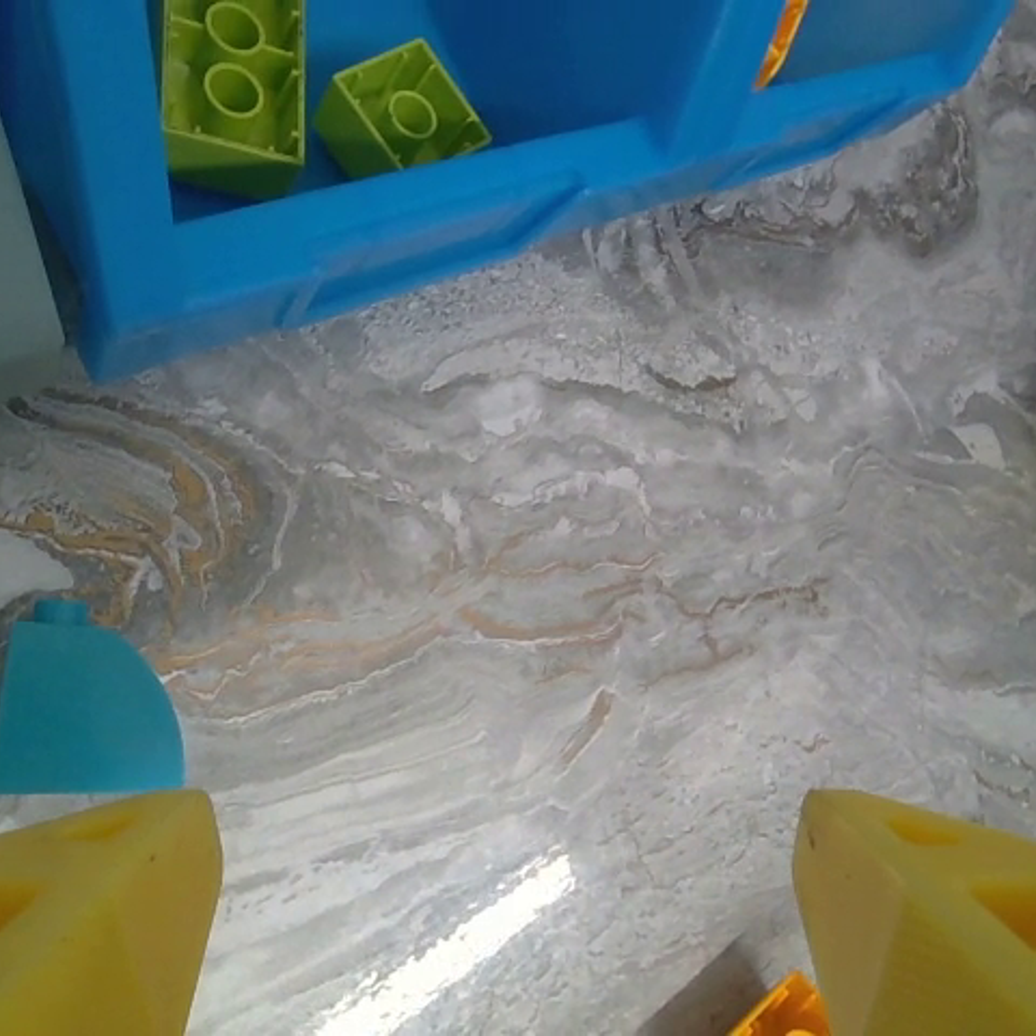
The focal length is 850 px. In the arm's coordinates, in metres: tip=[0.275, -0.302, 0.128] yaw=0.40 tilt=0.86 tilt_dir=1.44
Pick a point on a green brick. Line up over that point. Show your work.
Green brick: at (393, 113)
Where the gripper would land: (253, 792)
Offset right in the image ≈ 0.017 m
Offset up in the image ≈ 0.166 m
Image right, in the arm's axes = (cos(yaw), sin(yaw)) = (cos(0.40), sin(0.40)) = (0.921, 0.389)
Image up, in the arm's axes = (-sin(yaw), cos(yaw)) = (-0.389, 0.921)
Move = offset right * image right + offset up * image up = 0.017 * (0.921, 0.389) + 0.166 * (-0.389, 0.921) = (-0.049, 0.159) m
Goal = tip + move = (0.275, -0.302) + (-0.049, 0.159) = (0.226, -0.143) m
Length of the move = sqrt((-0.049)^2 + 0.159^2) = 0.166 m
Lined up already (within 0.02 m)? 0.166 >= 0.02, so no
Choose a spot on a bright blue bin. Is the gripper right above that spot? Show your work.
Bright blue bin: at (620, 106)
Where the gripper would land: (253, 792)
Offset right in the image ≈ 0.065 m
Offset up in the image ≈ 0.165 m
Image right, in the arm's axes = (cos(yaw), sin(yaw)) = (cos(0.40), sin(0.40)) = (0.921, 0.389)
Image up, in the arm's axes = (-sin(yaw), cos(yaw)) = (-0.389, 0.921)
Move = offset right * image right + offset up * image up = 0.065 * (0.921, 0.389) + 0.165 * (-0.389, 0.921) = (-0.004, 0.177) m
Goal = tip + move = (0.275, -0.302) + (-0.004, 0.177) = (0.271, -0.125) m
Length of the move = sqrt((-0.004)^2 + 0.177^2) = 0.177 m
Lined up (within 0.02 m)? 0.177 >= 0.02, so no
